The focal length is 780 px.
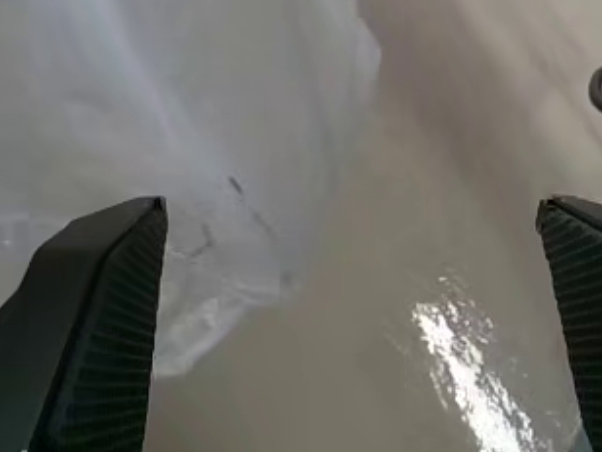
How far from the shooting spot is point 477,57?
0.912 ft

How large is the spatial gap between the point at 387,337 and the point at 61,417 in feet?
0.434

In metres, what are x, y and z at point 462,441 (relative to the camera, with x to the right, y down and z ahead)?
(0.039, 0.052, 0.192)

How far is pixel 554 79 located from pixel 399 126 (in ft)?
0.401

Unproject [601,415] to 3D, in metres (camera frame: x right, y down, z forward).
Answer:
(0.033, 0.021, 0.087)

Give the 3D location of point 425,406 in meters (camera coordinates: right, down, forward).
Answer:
(0.029, 0.043, 0.188)

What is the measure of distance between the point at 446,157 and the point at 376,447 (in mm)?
98

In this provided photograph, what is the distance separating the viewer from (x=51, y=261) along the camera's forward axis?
77mm

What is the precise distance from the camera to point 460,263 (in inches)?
8.62

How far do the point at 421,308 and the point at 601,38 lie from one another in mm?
224

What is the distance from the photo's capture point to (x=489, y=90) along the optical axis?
0.898 ft

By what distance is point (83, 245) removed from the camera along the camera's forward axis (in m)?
0.080

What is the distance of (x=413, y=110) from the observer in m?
0.231

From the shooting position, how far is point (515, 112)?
11.04 inches

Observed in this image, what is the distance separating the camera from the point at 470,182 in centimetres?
23.9

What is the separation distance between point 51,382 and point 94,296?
11 mm

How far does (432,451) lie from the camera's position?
0.604 feet
